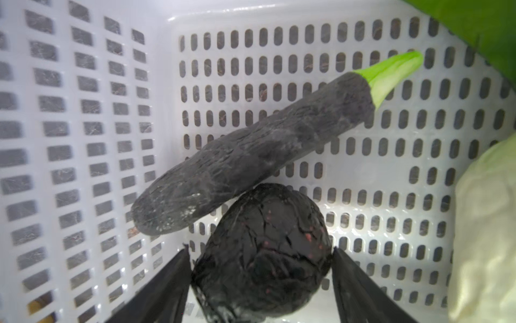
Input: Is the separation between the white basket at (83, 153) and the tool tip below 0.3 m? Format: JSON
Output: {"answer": true}
